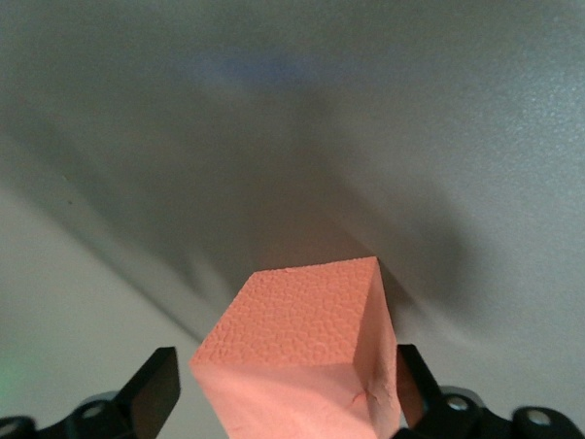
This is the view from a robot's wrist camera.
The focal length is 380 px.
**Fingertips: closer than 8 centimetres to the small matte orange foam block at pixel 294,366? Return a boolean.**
true

